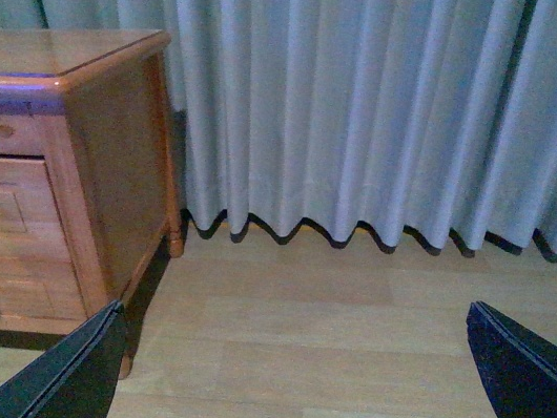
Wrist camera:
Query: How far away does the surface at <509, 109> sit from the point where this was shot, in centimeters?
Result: Roughly 85.7 cm.
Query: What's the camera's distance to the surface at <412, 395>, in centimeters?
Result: I'd estimate 69.6 cm.
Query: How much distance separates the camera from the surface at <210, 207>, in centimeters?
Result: Approximately 105.7 cm.
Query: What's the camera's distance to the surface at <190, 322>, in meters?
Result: Approximately 0.819 m.
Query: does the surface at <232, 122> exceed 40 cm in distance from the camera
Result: Yes
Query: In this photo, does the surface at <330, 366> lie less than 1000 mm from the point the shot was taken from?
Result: Yes
